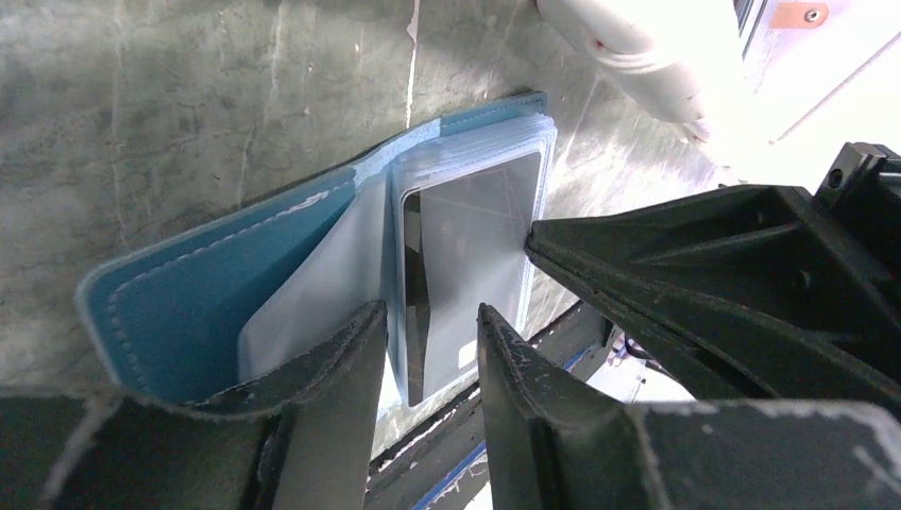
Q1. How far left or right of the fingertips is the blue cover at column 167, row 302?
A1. Left by 5.4 centimetres.

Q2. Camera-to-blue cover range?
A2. About 9.7 centimetres.

